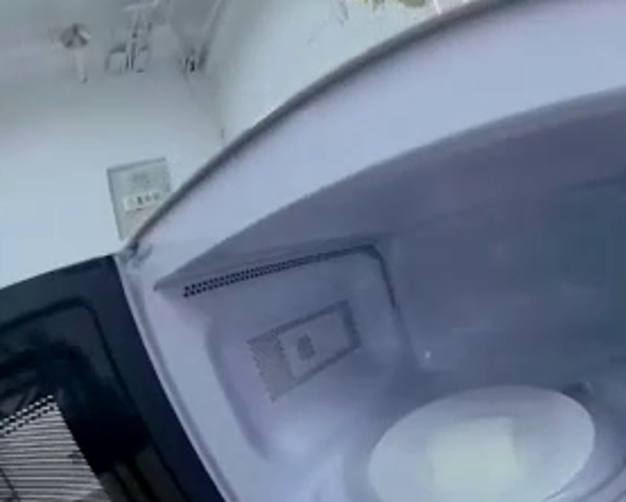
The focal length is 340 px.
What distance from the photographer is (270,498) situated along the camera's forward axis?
8.18 inches

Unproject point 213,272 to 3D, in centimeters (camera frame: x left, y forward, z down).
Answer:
(6.4, 23.6, 1.2)

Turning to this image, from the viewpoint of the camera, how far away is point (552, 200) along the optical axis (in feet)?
0.885

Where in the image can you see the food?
(475, 444)

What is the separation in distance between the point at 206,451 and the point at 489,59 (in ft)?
0.788

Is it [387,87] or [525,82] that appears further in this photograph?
[387,87]

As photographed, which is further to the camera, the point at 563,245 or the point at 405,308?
the point at 405,308

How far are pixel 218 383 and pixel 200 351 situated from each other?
23mm

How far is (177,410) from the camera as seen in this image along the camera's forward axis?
205mm

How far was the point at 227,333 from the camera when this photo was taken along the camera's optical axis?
0.774 ft

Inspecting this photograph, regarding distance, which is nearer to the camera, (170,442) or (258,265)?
(170,442)

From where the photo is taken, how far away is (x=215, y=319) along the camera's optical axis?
23.2 centimetres

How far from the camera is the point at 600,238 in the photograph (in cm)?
24.3

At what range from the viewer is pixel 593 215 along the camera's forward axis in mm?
246

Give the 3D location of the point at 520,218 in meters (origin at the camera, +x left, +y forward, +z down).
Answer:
(-0.193, 0.293, -0.041)

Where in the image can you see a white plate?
(570, 430)

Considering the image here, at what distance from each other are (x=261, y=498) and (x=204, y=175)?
0.200 metres

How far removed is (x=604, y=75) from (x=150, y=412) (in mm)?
255

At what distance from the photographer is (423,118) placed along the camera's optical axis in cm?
8.8
